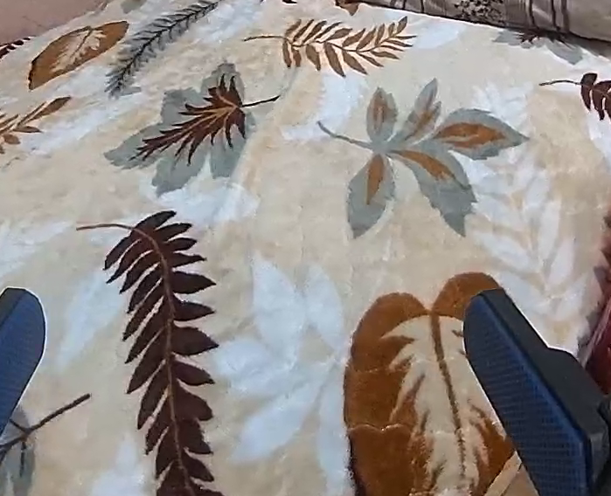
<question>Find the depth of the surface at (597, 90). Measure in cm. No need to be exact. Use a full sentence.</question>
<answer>Looking through the camera, the surface at (597, 90) is about 40 cm away.</answer>
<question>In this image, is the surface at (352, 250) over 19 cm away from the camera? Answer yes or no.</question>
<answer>yes</answer>
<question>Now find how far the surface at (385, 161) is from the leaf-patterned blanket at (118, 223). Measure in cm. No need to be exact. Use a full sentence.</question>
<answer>Between the leaf-patterned blanket at (118, 223) and the surface at (385, 161), the distance is 18 cm.</answer>
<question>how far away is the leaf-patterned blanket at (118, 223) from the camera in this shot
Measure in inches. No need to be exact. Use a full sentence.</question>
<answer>The leaf-patterned blanket at (118, 223) sits 13 in from the camera.</answer>
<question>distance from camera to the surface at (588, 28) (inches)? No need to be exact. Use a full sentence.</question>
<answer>Looking through the camera, the surface at (588, 28) is about 17 in away.</answer>
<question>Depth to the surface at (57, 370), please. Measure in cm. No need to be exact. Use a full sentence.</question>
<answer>The surface at (57, 370) sits 24 cm from the camera.</answer>
